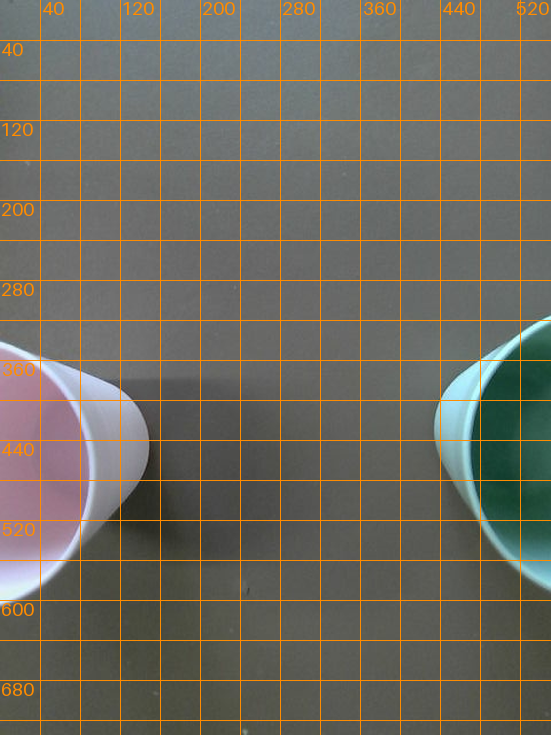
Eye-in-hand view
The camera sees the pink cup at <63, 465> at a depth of 0.227 m.
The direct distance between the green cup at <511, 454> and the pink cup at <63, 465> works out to 0.186 m.
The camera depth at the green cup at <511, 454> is 0.215 m.
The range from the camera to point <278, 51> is 0.231 m.
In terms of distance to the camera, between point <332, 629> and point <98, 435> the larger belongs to point <332, 629>.
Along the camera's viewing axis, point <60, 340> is 0.233 m out.
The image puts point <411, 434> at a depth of 0.219 m.
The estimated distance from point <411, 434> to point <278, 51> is 0.175 m.
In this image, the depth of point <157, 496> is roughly 0.226 m.
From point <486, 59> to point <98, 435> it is 0.218 m.
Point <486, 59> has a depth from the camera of 0.224 m.
